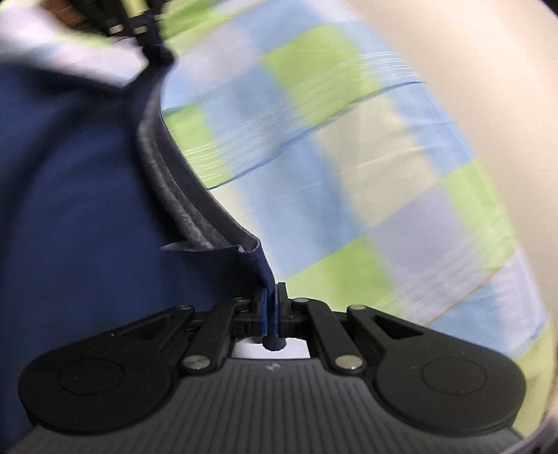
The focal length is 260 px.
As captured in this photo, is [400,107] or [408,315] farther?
[400,107]

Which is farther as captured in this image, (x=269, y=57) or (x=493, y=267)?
(x=269, y=57)

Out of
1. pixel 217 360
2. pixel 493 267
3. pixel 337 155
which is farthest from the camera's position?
pixel 337 155

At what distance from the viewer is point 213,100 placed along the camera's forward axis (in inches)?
15.94

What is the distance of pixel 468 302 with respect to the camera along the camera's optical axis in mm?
238

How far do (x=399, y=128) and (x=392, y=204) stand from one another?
0.426 feet

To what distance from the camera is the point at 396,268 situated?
10.88 inches

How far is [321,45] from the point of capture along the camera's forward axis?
376 mm

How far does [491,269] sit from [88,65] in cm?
61.8

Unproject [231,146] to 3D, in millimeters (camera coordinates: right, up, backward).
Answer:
(-77, 136, -371)

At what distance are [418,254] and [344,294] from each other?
0.100 metres

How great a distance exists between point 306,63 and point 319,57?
0.029 m

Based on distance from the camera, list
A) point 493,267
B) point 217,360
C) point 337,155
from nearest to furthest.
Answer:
point 217,360 < point 493,267 < point 337,155

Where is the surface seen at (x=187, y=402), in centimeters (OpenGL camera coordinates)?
(-2.0, -3.4, -4.4)

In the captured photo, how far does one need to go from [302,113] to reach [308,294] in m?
0.263

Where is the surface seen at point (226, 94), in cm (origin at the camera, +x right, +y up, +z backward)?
(-9.8, 25.3, -40.6)

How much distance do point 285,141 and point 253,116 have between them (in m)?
0.079

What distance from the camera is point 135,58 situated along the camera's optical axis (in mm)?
418

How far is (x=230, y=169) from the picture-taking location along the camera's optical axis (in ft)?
1.172

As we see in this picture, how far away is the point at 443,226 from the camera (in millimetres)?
276

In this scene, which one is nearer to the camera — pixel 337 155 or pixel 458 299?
pixel 458 299

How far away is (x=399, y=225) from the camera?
0.290 m

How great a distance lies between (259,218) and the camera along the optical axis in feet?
1.075
